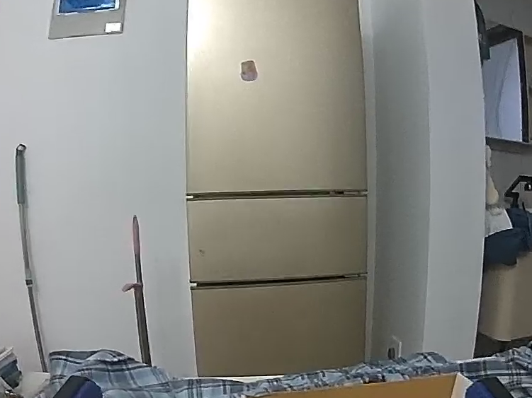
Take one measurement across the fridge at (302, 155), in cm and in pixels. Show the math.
Actual size ≈ 51.6 cm
Endpoints: (187, 157), (366, 154)
Apparent size = √((366 - 187)² + (157 - 154)²) = 179 px
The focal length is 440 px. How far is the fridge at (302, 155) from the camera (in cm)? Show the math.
Depth = focal length · actual size / apparent size = 440 · 51.6 / 179 = 126.8 cm
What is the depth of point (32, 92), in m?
1.481
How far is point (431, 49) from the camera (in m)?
1.335
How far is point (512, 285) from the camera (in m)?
1.483
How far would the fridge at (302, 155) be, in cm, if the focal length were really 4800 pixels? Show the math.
Depth = focal length · actual size / apparent size = 4800 · 51.6 / 179 = 1383.7 cm
